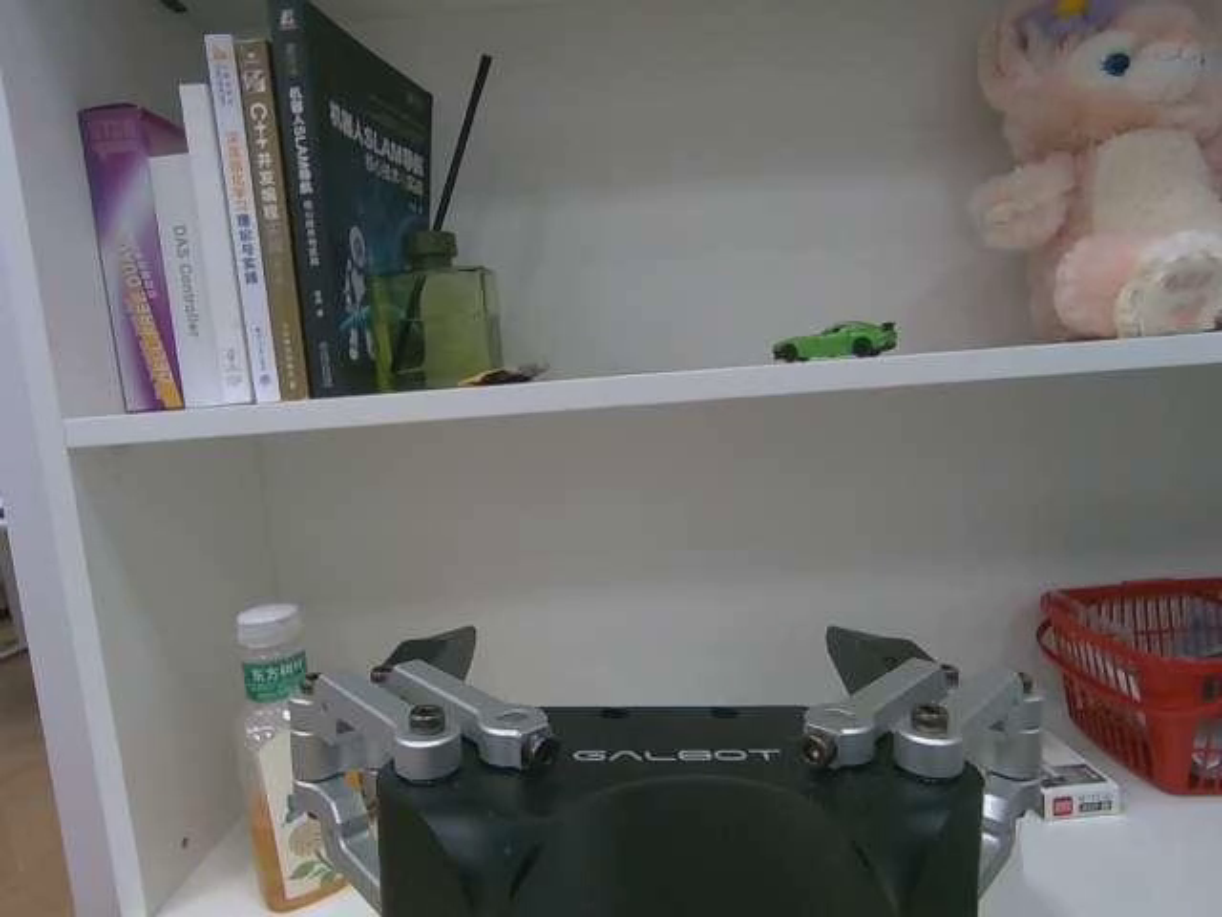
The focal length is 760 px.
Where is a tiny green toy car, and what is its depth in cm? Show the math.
Position in the image: (835, 342)
Edge pixels: (773, 345), (895, 336)
Apparent size = √((895 - 773)² + (345 - 336)²) = 122 px
True size ≈ 8.0 cm
Depth = focal length · true size / apparent size = 760 · 8.0 / 122 = 49.8 cm
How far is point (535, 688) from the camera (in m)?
0.734
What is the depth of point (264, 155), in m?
0.490
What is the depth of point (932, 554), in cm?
70.7
